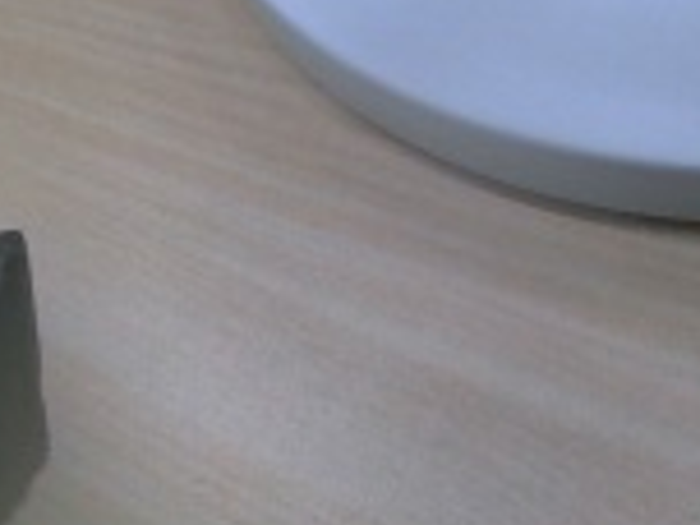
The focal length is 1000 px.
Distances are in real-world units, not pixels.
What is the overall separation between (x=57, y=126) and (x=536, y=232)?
0.279 feet

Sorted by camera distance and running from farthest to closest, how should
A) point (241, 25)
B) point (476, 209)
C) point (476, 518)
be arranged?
point (241, 25) → point (476, 209) → point (476, 518)

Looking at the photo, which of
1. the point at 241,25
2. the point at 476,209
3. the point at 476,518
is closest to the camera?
the point at 476,518

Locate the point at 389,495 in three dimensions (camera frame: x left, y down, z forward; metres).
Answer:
(-0.005, 0.030, 0.132)

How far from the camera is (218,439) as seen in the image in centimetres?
14.0

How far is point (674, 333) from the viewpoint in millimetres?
135

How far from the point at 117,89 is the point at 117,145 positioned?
0.01m

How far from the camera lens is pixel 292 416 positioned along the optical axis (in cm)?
13.9

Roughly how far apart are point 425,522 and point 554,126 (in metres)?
0.06

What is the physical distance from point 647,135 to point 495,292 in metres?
0.03

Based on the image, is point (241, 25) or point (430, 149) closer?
point (430, 149)

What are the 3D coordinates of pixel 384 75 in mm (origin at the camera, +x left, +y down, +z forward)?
(-6, -29, 153)

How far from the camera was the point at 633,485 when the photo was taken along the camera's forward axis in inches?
4.96

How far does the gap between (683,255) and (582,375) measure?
2.4cm

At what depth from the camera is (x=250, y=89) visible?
0.563 feet

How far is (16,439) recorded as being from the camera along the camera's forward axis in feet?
0.29

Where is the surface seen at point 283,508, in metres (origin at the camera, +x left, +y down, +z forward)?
(0.008, 0.032, 0.133)

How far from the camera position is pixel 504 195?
15.1 cm

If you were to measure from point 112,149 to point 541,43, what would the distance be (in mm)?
73

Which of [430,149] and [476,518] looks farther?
[430,149]

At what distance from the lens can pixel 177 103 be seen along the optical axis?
17.3 centimetres

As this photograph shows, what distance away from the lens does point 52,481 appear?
141 millimetres
